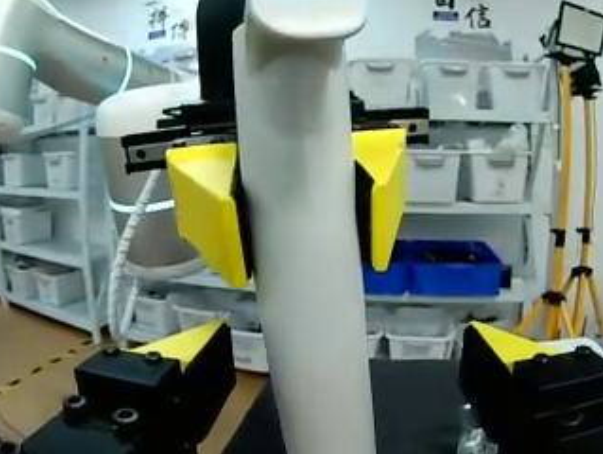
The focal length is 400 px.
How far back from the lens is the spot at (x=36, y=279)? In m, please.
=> About 2.50 m
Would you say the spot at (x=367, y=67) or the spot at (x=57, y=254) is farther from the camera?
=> The spot at (x=57, y=254)
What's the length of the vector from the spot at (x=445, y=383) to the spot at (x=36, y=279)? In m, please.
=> About 2.93 m
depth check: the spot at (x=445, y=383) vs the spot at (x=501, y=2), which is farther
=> The spot at (x=501, y=2)
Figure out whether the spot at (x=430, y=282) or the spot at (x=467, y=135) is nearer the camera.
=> The spot at (x=430, y=282)
